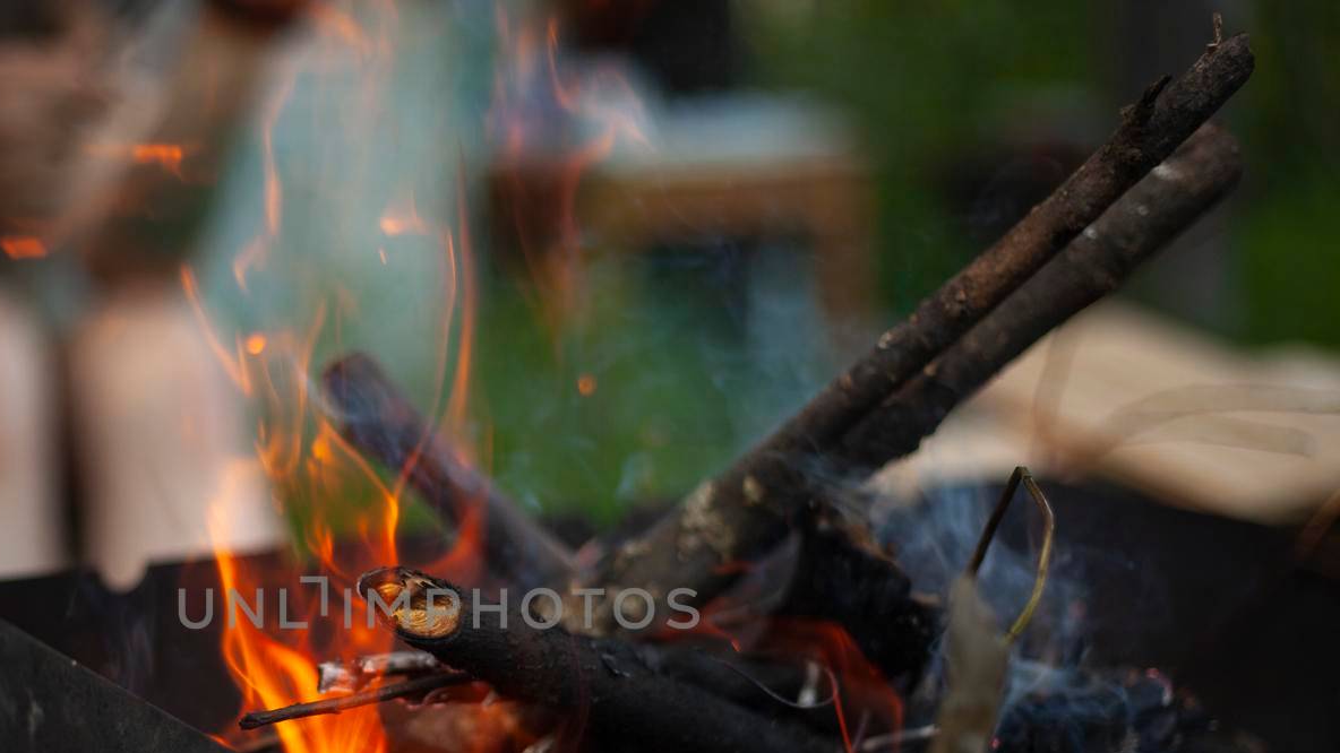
the surface at x=824, y=657 vs the surface at x=1209, y=668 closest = surface at x=824, y=657
the thin twig at pixel x=358, y=699 distance from lens (centimeters) = 84
depth to the burning log at pixel x=911, y=344 (centimeters) = 86
d(the burning log at pixel x=911, y=344, the thin twig at pixel x=358, y=699) (centimeters) = 21
direct distance the surface at x=893, y=741–the surface at x=1209, y=668 (centimeters) = 25
